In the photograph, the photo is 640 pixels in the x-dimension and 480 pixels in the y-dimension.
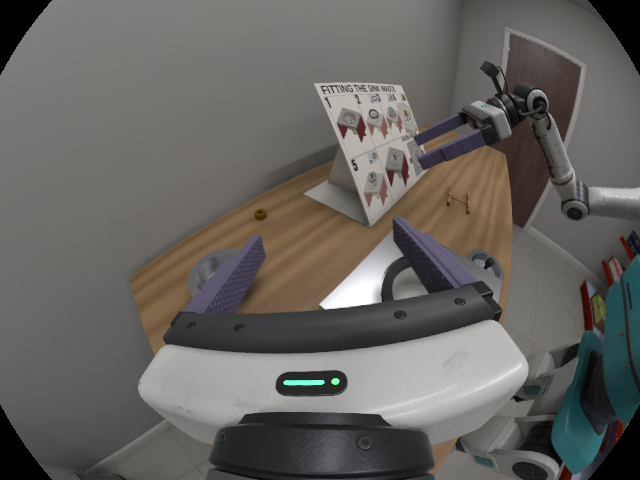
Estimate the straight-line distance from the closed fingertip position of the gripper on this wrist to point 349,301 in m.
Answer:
0.07

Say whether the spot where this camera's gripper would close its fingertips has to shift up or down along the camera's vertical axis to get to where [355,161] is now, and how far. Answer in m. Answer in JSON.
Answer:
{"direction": "up", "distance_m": 0.149}

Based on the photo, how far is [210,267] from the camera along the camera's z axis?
338 mm

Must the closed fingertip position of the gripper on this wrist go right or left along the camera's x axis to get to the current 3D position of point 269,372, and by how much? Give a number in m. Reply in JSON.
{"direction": "left", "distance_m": 0.021}

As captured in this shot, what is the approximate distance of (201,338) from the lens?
6.8 centimetres

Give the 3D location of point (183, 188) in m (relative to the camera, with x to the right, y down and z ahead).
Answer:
(-0.284, -0.107, 0.381)

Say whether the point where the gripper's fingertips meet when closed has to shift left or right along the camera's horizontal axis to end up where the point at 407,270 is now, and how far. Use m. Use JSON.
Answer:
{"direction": "right", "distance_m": 0.099}

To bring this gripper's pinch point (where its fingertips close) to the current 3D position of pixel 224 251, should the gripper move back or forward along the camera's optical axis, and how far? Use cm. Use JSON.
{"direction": "forward", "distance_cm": 13.6}

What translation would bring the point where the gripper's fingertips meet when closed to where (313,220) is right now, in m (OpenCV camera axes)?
(-0.021, -0.039, 0.244)

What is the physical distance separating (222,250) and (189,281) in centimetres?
7.9

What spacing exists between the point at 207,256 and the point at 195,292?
7.3cm

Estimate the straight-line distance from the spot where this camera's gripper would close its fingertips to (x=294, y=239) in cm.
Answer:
21.1

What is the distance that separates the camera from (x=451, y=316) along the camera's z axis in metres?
0.06

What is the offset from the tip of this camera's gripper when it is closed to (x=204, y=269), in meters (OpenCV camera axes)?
(-0.201, 0.052, 0.119)

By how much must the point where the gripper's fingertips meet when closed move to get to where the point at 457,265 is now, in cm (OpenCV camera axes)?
(7.1, 1.6, -10.3)

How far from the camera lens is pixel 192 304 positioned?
10.8 cm

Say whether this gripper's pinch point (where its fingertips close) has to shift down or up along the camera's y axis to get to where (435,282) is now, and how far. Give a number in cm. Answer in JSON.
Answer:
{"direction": "down", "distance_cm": 2.7}

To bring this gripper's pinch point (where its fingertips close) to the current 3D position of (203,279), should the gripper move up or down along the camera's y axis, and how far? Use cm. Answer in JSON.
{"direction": "down", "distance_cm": 6.9}

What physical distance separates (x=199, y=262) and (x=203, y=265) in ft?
0.03

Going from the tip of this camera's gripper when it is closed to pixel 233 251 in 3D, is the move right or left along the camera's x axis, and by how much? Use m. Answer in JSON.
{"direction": "left", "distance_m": 0.152}
